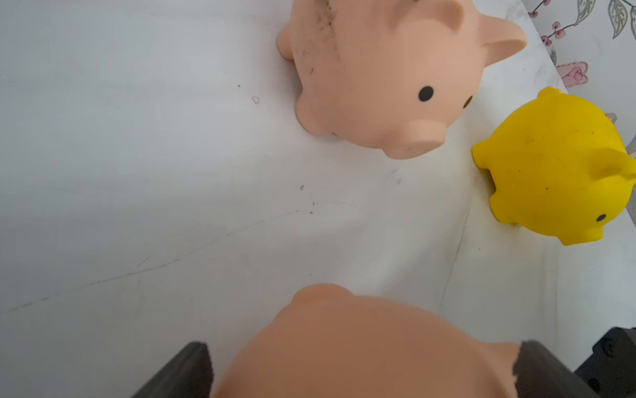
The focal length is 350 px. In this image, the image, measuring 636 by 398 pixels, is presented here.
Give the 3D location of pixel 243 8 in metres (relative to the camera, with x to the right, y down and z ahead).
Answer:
(-0.044, -0.108, 0.212)

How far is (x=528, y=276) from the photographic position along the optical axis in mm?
293

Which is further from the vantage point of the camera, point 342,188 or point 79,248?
point 342,188

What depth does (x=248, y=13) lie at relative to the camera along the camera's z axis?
21.3 centimetres

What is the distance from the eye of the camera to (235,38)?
20.1 centimetres

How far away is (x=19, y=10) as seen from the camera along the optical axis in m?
0.15

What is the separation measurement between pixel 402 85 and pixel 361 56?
0.02m

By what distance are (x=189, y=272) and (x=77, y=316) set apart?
0.04 metres

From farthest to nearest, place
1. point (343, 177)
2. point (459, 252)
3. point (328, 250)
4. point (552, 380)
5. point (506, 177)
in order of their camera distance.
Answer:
point (506, 177), point (459, 252), point (343, 177), point (328, 250), point (552, 380)

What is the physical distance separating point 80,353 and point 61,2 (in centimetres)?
13.1

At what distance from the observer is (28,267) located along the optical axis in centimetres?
13.0

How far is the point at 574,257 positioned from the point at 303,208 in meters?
0.34

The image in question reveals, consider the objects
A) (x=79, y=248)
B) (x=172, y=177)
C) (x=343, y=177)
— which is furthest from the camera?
(x=343, y=177)

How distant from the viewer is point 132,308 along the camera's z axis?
0.14 meters

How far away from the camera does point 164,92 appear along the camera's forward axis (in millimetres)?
170

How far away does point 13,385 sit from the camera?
121 millimetres

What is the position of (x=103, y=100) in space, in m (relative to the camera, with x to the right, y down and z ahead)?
(-0.087, -0.039, 0.156)

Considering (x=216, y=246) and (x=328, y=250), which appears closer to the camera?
(x=216, y=246)

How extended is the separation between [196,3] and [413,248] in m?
0.18

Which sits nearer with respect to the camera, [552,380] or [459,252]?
[552,380]

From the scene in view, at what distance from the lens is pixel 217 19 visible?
0.20m

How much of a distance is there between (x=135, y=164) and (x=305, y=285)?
90 mm

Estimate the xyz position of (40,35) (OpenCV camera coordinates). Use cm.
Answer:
(-10.8, -6.2, 15.1)
